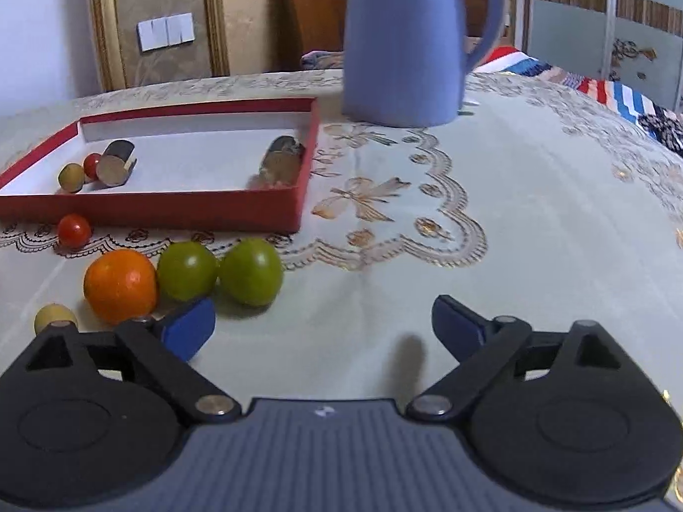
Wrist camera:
Q: need width of the green fruit at 252,271
Roughly is fine.
A: 3 cm.
Q: How far away does the green fruit at 252,271 sit from the point where this was shot? Roughly is fine.
A: 18 cm.
Q: Okay, the small red fruit at 75,230 versus the red tray: which one's closer to the camera?
A: The small red fruit.
